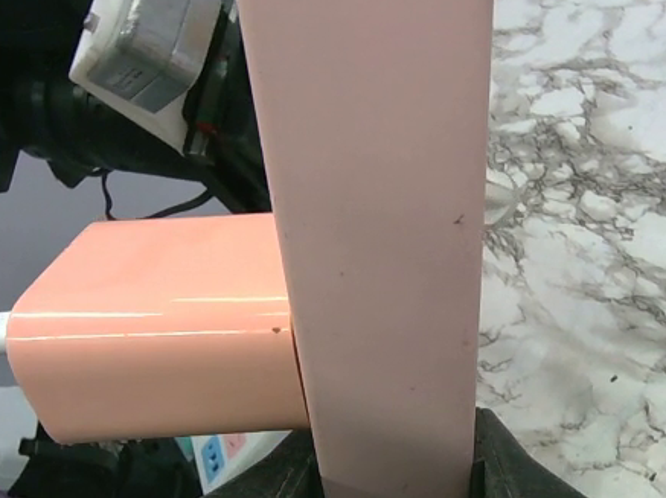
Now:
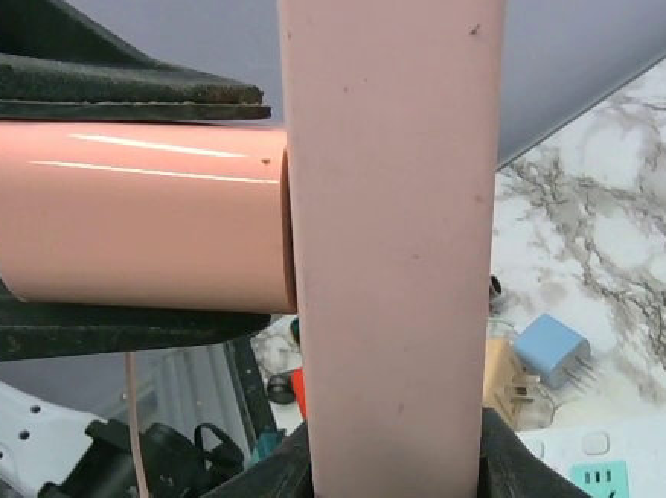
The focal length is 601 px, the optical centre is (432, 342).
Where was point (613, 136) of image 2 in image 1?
hidden
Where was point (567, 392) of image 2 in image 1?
hidden
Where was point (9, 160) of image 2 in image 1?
moved
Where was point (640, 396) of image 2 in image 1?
hidden
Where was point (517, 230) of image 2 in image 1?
hidden
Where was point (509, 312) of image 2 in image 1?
hidden
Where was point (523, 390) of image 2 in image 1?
hidden
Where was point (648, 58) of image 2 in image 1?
hidden
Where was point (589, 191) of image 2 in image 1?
hidden
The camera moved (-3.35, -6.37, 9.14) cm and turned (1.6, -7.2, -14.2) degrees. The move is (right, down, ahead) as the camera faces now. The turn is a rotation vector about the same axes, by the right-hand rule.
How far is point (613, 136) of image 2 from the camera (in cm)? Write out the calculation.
Same point in image 1: hidden, so can't triangulate
Estimated depth ≈ 61.5 cm
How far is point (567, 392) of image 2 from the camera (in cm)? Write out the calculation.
Same point in image 1: hidden, so can't triangulate
Estimated depth ≈ 44.7 cm
